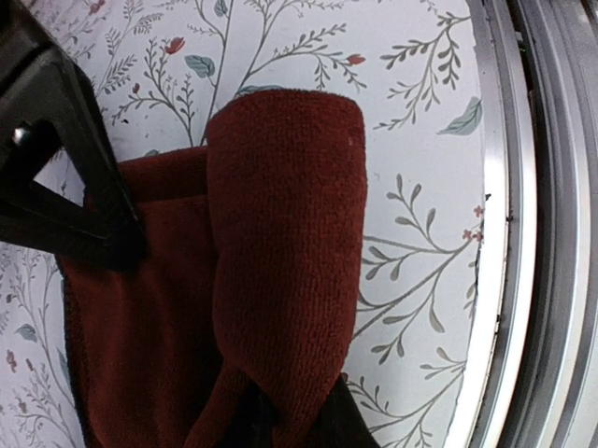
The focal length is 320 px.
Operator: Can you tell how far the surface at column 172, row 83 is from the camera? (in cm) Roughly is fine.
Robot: around 15 centimetres
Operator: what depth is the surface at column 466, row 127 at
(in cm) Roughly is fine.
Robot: around 12 centimetres
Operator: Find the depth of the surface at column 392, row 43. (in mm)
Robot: around 128 millimetres
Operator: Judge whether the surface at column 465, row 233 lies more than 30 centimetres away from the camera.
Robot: no
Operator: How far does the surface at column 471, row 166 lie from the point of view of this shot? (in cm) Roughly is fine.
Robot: around 12 centimetres
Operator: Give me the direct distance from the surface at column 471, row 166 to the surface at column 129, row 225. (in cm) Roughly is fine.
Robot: around 13 centimetres
